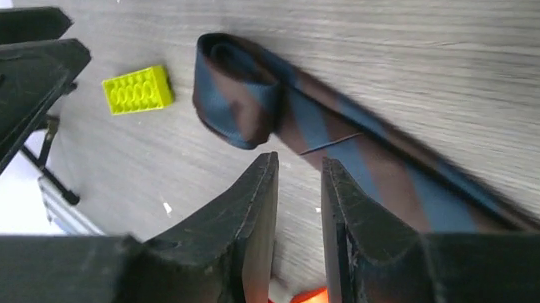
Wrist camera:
Operator: How far left/right must the TCP travel to sit in line with the fabric at x=260, y=98? Tell me briefly.
Robot: My estimate is 2.1 cm to the left.
Operator: what is distance of the fabric at x=260, y=98 to the camera
Tell me briefly.
Robot: Looks like 22.6 cm.
